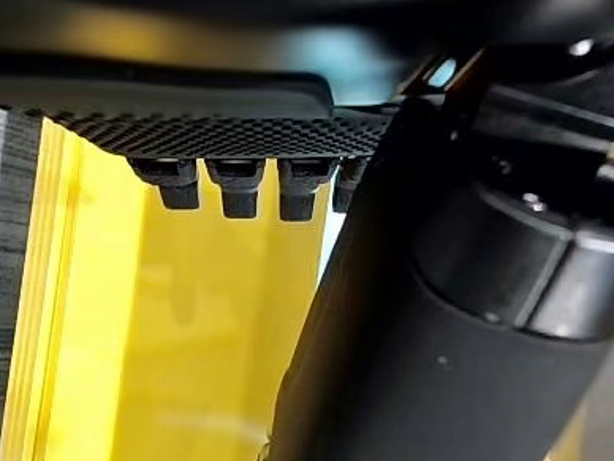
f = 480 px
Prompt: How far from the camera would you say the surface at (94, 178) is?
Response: ~18.3 inches

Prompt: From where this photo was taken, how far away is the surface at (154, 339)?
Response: ~21.6 inches

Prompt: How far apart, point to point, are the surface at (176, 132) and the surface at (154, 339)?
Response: ~20.1 inches

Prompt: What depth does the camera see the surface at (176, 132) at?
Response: ~3.4 inches

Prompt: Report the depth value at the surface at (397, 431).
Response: ~2.9 inches

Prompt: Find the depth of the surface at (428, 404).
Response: ~2.7 inches

